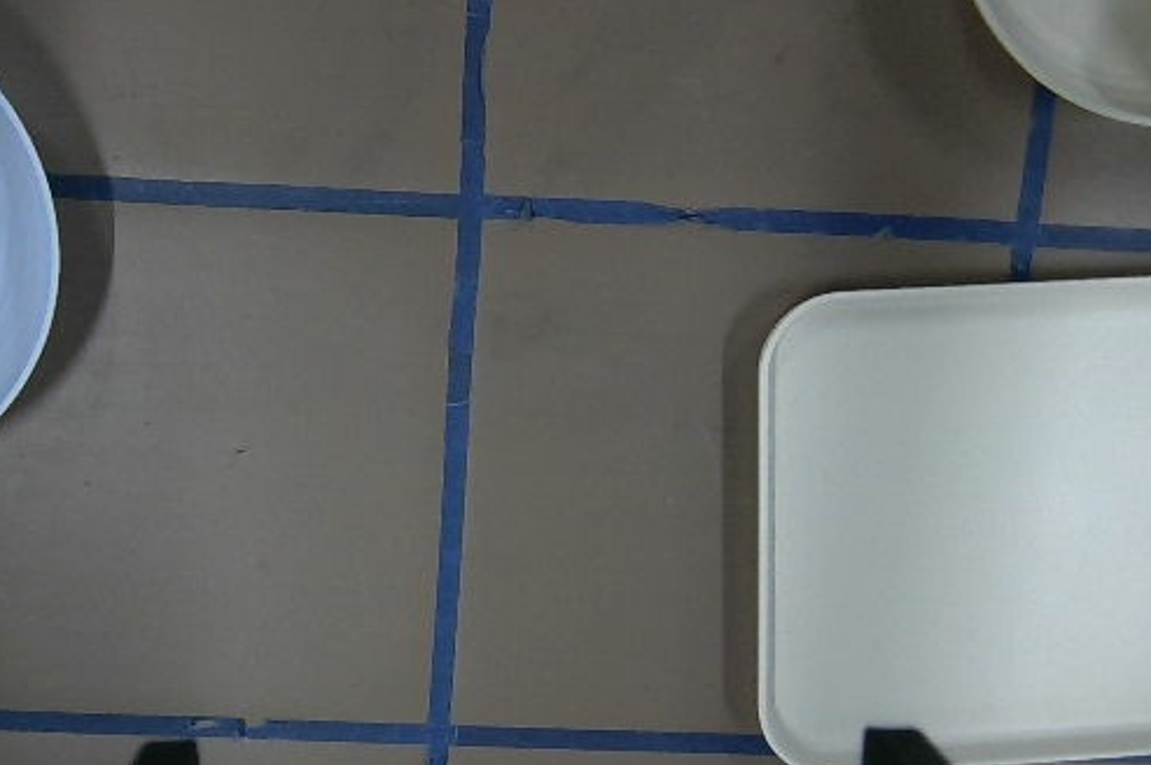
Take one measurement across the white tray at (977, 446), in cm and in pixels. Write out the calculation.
Real span ~ 22.3 cm
Edges: (972, 288), (972, 763)
Apparent span = 763 - 288 = 475 px
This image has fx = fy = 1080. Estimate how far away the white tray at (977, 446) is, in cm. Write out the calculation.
Distance from the camera = focal length * real span / apparent span = 1080 * 22.3 / 475 = 50.7 cm
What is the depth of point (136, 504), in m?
0.472
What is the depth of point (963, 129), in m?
0.455
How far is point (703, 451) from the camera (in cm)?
47.5
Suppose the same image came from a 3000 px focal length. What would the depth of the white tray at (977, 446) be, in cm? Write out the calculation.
Distance from the camera = focal length * real span / apparent span = 3000 * 22.3 / 475 = 140.8 cm
